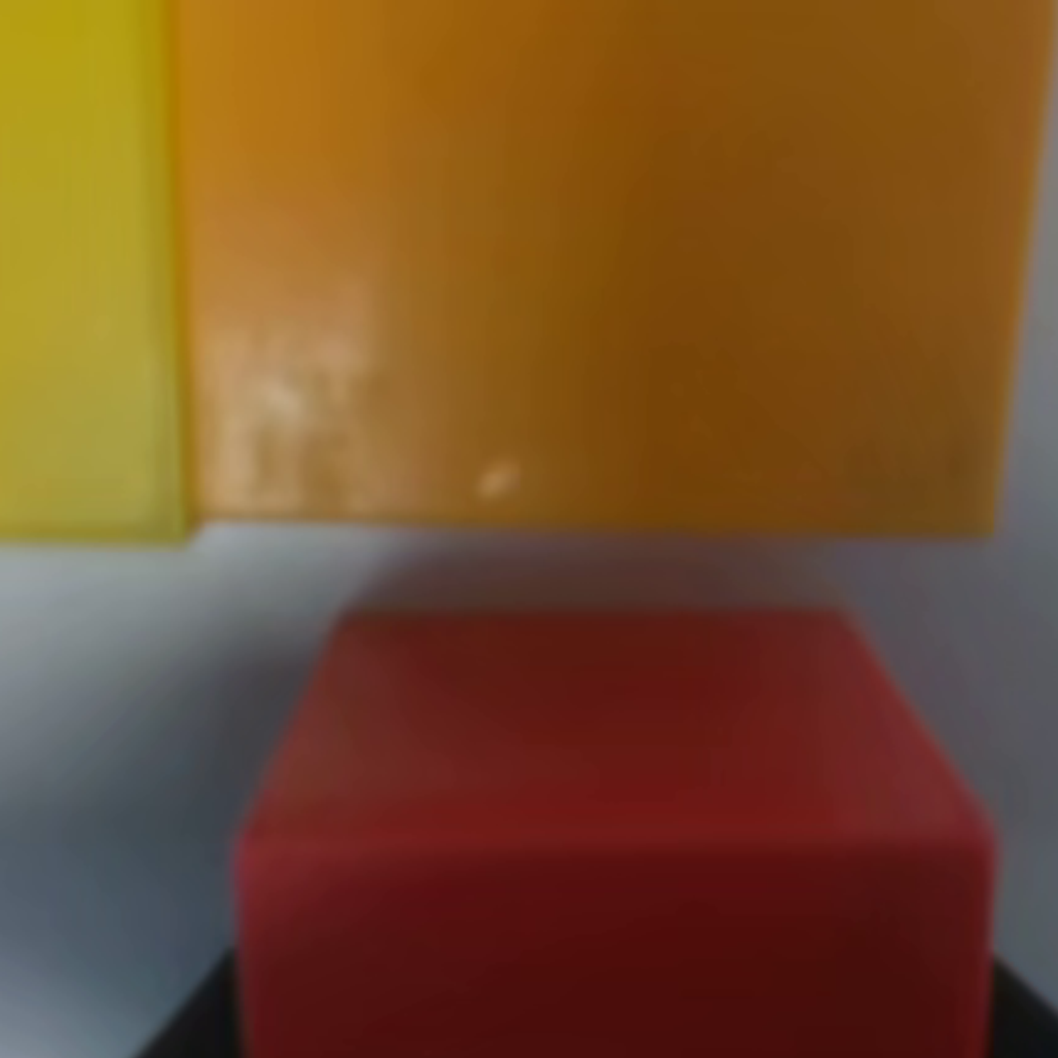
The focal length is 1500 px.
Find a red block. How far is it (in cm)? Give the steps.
Location: (615, 889)
Edges: (237, 896), (992, 896)
Apparent span = 992 - 237 = 755 px
Actual span: about 4.2 cm
Distance from the camera = focal length * actual span / apparent span = 1500 * 4.2 / 755 = 8.3 cm
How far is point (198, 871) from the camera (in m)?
0.117
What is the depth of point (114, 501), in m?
0.075
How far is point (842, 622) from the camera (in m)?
0.110
